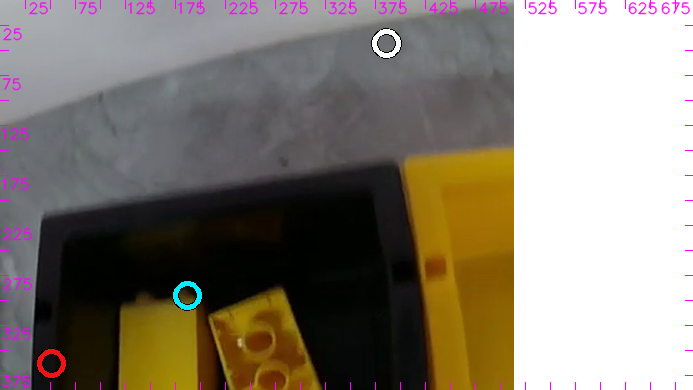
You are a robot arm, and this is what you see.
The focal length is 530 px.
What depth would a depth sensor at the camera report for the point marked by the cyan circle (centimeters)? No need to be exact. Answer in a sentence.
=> The camera is 20 cm from the point marked by the cyan circle.
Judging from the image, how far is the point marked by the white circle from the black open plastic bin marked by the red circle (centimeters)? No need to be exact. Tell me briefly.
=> Looks like 23 cm.
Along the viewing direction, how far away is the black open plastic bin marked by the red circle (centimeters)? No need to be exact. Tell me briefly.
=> About 15 cm.
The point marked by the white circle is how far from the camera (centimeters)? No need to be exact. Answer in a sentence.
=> The point marked by the white circle sits about 27 cm away.
